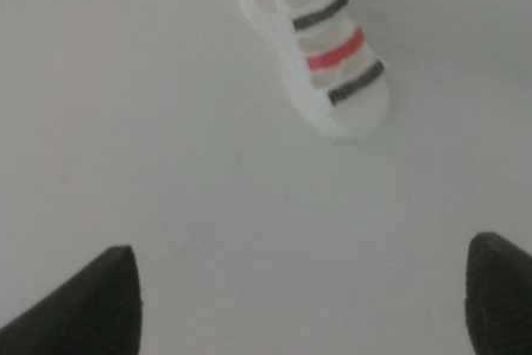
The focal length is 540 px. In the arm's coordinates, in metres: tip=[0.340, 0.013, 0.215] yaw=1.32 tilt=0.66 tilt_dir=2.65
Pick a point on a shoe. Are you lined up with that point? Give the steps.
Shoe: pixel (317, 42)
Spot straight below the gripper: (243, 283)
Offset right in the image ≈ 0.041 m
Offset up in the image ≈ 0.132 m
Image right, in the arm's axes = (cos(yaw), sin(yaw)) = (cos(1.32), sin(1.32)) = (0.248, 0.969)
Image up, in the arm's axes = (-sin(yaw), cos(yaw)) = (-0.969, 0.248)
Move = offset right × image right + offset up × image up = 0.041 × (0.248, 0.969) + 0.132 × (-0.969, 0.248) = (-0.118, 0.072) m
Target = tip + move = (0.340, 0.013) + (-0.118, 0.072) = (0.222, 0.085) m
Distance to move = √((-0.118)² + 0.072²) = 0.138 m
Lined up (within 0.02 m)? 0.138 ≥ 0.02, so no
